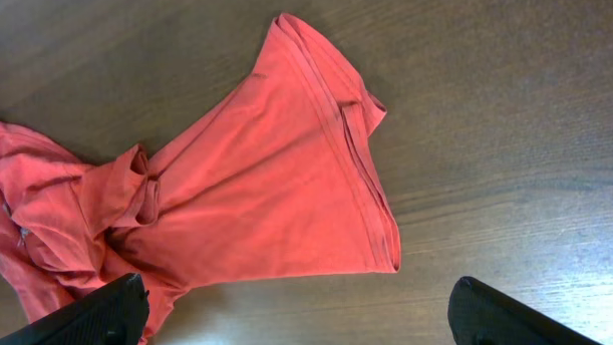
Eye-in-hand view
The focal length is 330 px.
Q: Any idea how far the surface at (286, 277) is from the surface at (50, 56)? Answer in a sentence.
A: I'd say 41.9 centimetres.
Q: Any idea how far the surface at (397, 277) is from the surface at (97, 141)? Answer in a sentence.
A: I'd say 38.9 centimetres.
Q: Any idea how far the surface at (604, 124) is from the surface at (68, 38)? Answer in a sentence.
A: I'd say 56.3 centimetres.
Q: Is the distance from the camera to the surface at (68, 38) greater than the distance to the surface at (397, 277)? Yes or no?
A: yes
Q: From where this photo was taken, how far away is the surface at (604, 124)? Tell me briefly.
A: Estimated at 24.2 centimetres.
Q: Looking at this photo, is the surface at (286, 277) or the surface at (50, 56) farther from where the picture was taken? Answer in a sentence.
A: The surface at (50, 56) lies farther out.
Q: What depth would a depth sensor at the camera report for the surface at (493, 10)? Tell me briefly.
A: Roughly 25.7 centimetres.
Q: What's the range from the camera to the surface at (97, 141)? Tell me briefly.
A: Depth: 40.4 centimetres.
